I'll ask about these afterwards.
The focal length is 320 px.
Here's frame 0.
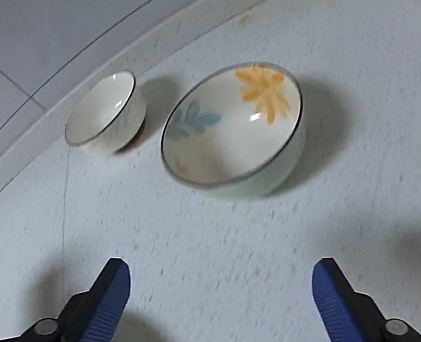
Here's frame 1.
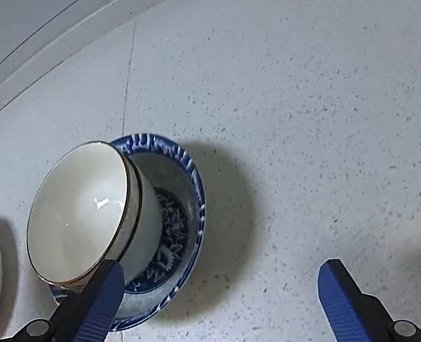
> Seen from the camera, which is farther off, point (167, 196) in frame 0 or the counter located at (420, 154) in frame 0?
Point (167, 196) in frame 0
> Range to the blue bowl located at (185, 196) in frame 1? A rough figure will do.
267mm
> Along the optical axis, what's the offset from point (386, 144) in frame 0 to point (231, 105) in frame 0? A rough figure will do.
59mm
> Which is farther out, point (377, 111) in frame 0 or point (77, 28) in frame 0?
Point (77, 28) in frame 0
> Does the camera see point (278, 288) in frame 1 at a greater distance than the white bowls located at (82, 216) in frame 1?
No
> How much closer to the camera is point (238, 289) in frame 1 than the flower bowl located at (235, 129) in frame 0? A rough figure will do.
83mm
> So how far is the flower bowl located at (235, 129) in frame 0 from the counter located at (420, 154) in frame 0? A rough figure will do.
179mm
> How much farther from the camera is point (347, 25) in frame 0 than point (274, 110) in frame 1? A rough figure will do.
55mm
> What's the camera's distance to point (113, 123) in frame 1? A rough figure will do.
388mm
